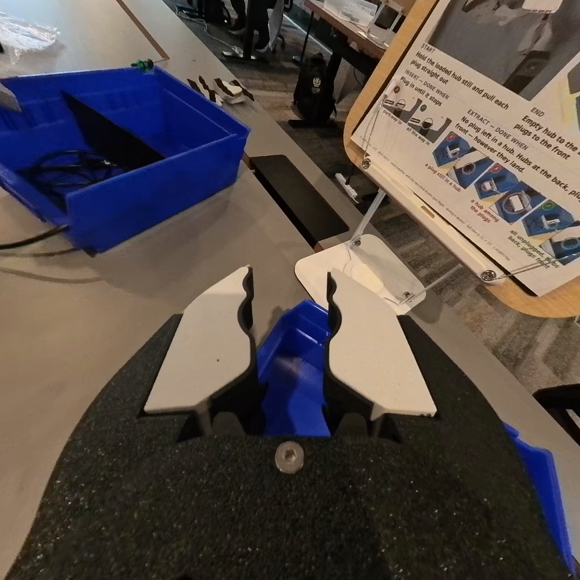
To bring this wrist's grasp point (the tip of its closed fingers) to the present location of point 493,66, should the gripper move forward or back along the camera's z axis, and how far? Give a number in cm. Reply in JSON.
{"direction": "forward", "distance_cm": 8.6}

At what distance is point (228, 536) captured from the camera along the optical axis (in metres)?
0.039

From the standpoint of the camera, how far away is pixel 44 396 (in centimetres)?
23.1

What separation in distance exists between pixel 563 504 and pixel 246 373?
0.514m

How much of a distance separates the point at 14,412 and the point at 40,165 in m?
0.332

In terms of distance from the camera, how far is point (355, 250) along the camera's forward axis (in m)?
0.457

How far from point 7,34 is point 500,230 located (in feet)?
3.050

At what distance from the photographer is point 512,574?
3.6 centimetres

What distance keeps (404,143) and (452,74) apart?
0.069 metres

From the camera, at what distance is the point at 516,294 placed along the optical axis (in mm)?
255

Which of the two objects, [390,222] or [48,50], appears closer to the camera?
[48,50]

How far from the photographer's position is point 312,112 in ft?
7.306

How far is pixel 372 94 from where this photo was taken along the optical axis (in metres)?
0.303

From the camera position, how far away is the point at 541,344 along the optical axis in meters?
1.580

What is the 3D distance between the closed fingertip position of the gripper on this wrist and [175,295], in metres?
0.232

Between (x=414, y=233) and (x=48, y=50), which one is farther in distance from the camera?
(x=414, y=233)

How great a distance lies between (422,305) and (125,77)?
627mm

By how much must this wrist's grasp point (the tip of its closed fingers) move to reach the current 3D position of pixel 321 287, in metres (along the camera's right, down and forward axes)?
(0.051, 0.006, 0.250)

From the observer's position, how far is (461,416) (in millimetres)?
59

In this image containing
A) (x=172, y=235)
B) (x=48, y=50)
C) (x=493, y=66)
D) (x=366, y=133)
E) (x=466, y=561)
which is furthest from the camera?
(x=48, y=50)

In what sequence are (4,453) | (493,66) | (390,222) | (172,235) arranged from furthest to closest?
1. (390,222)
2. (172,235)
3. (493,66)
4. (4,453)

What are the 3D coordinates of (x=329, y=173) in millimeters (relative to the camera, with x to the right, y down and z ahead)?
(317, -927, 1942)

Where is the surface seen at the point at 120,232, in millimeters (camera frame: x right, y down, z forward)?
(-222, -76, 320)

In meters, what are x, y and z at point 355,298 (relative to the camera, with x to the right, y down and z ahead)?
(0.027, 0.003, 0.101)

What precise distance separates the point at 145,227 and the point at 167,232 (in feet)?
0.096

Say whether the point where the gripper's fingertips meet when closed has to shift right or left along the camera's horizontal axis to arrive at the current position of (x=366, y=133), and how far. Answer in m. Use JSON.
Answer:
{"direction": "right", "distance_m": 0.099}

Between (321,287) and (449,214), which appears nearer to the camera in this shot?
(449,214)
